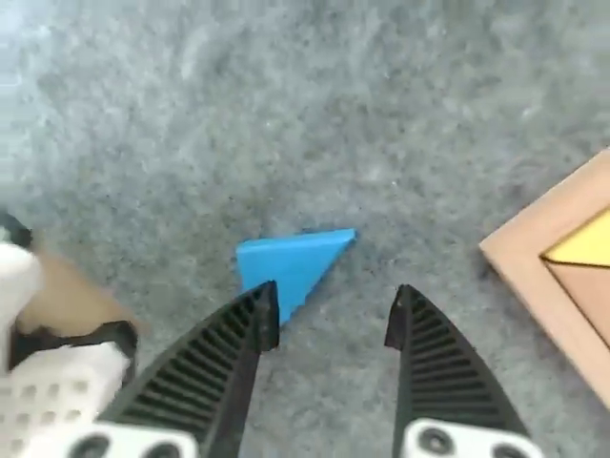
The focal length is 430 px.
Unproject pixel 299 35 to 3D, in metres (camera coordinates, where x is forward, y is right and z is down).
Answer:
(0.124, 0.000, -0.054)

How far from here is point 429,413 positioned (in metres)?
0.08

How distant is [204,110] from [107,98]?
0.03 metres

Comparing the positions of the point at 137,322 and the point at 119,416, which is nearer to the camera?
the point at 119,416

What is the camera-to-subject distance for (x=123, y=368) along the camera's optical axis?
0.15 meters

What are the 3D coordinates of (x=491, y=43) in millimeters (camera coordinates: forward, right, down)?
(125, 55, -53)

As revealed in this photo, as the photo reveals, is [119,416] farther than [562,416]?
No

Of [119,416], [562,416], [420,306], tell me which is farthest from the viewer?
[562,416]

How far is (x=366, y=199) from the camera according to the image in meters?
0.14

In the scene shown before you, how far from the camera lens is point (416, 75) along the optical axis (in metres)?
0.13

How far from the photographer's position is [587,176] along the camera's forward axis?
0.418ft

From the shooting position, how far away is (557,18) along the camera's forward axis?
12.4cm

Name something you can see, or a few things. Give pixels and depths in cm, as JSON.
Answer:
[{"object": "light blue triangle", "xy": [293, 261], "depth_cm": 13.8}]

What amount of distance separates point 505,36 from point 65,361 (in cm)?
16.8

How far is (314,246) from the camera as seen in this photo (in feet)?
0.45

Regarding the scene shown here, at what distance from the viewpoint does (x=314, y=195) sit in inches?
5.29

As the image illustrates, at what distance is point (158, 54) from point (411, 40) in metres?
0.07

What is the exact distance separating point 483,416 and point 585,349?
0.269 feet
